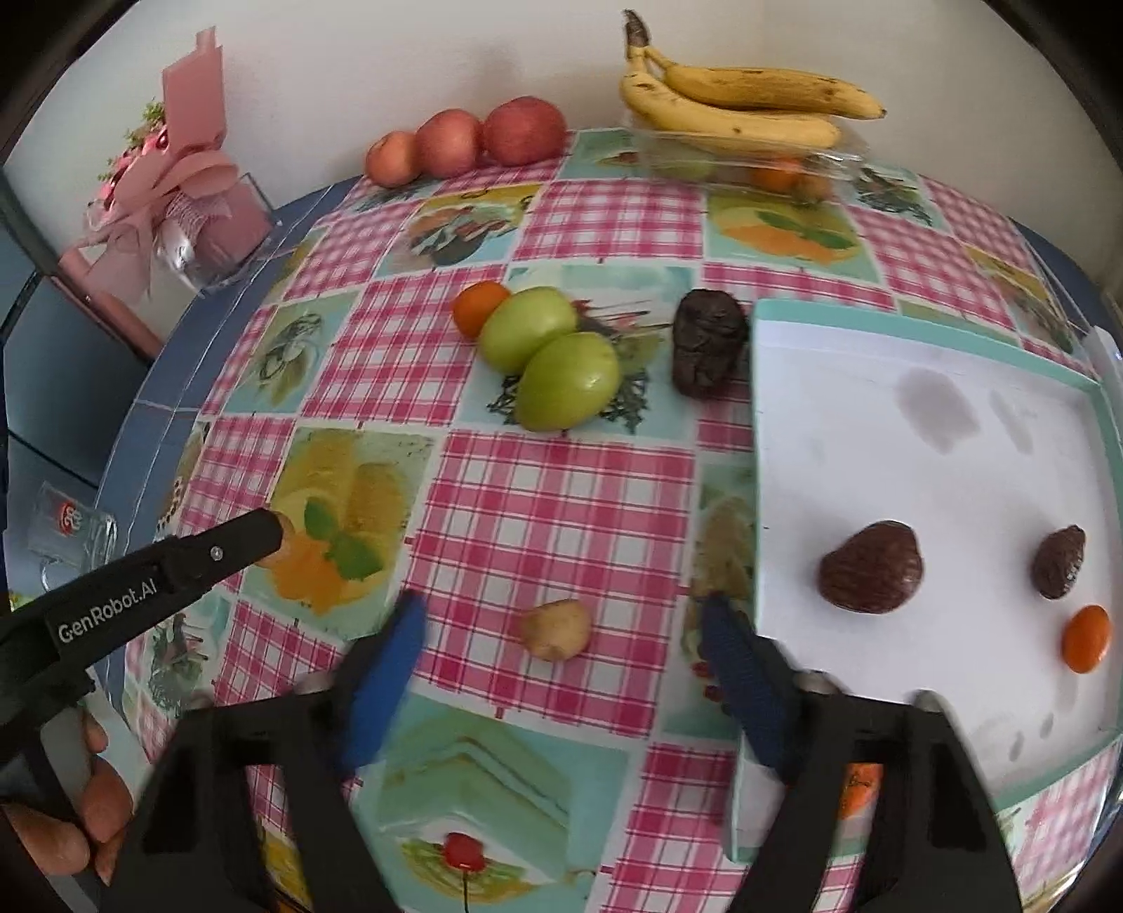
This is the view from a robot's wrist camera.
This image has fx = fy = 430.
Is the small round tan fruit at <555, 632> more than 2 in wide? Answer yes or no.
no
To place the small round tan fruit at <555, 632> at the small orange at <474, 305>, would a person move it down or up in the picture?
up
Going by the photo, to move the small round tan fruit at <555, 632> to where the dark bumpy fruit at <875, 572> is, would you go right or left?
right
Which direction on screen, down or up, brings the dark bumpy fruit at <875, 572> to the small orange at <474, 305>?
up
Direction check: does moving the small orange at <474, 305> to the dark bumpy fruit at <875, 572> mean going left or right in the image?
right
